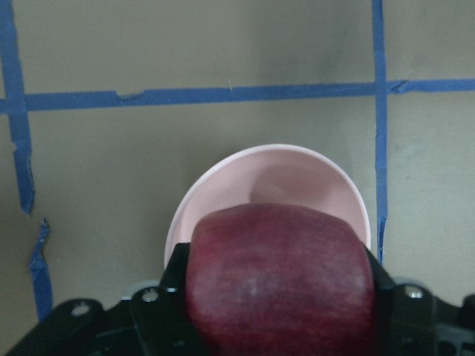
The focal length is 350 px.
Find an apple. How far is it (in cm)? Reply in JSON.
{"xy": [279, 278], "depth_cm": 11.3}
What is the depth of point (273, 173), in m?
0.227
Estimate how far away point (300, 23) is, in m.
0.239
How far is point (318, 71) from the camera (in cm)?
24.7
